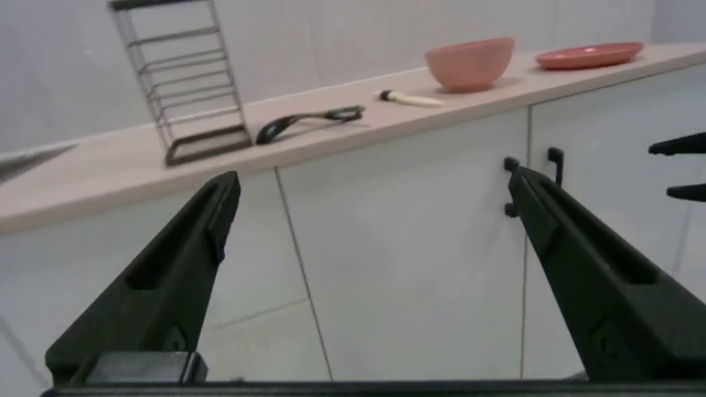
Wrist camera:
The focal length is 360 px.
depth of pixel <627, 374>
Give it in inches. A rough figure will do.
Maybe 3 inches.
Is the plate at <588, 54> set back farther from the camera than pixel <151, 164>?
yes
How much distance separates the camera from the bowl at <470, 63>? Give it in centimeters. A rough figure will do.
Its depth is about 58 centimeters.
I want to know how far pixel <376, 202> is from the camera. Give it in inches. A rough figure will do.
Roughly 21 inches.
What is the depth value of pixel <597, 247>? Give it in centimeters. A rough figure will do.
Its depth is about 9 centimeters.
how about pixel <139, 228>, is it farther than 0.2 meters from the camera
yes
